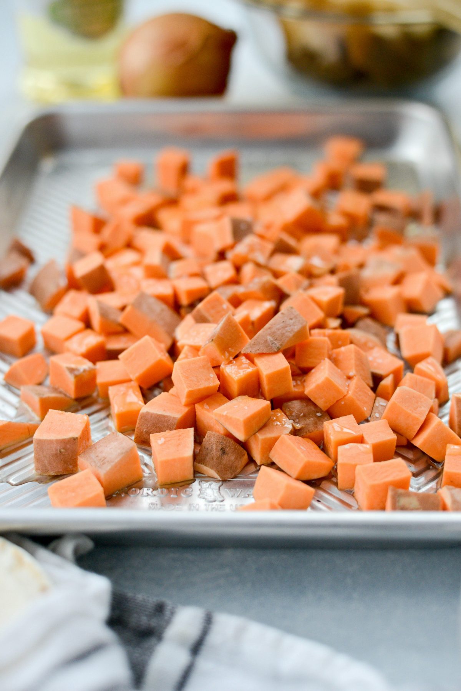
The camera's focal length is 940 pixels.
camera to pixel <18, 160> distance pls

Roughly 58.6 centimetres from the viewpoint.

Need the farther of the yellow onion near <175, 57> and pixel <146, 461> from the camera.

The yellow onion near <175, 57> is the farther one.

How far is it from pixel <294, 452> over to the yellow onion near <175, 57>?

The distance is about 31.1 centimetres.

